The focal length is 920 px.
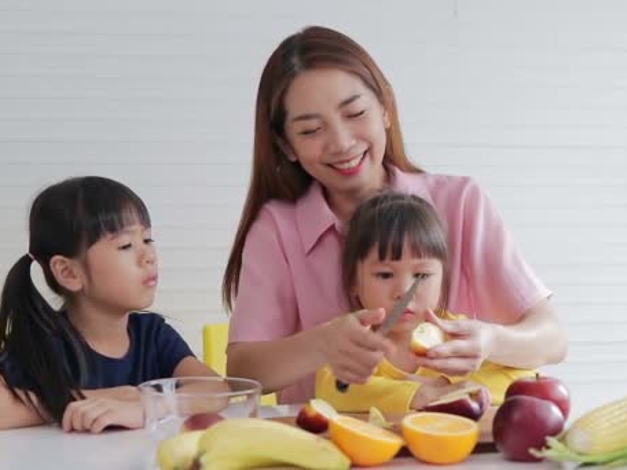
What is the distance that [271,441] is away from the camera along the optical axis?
37.7 inches

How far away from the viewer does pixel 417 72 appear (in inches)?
118

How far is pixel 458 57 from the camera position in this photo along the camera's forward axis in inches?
120

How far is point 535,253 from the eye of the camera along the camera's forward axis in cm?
312

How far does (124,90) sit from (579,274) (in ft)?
5.40

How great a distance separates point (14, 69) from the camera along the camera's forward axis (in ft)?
9.12

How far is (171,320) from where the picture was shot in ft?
9.44

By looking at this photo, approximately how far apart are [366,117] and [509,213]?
1.54m

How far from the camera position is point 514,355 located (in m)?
1.50

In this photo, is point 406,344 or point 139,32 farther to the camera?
point 139,32

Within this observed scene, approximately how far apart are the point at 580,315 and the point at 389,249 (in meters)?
1.82

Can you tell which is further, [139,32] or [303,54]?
[139,32]

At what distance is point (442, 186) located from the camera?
1815 mm

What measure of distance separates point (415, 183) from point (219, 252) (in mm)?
1209

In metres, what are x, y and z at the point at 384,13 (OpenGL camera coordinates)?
(0.23, 0.72, -2.98)

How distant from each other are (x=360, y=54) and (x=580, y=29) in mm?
1695

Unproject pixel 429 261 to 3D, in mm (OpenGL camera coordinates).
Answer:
(201, -46, -1584)

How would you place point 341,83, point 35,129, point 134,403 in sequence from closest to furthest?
point 134,403 → point 341,83 → point 35,129

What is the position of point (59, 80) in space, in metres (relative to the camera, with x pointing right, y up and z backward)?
(-0.77, 0.47, -2.80)

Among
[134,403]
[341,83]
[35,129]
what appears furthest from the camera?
[35,129]

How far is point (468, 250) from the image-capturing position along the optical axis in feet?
5.78

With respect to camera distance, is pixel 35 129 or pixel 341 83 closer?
pixel 341 83

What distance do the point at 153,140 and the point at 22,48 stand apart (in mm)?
477
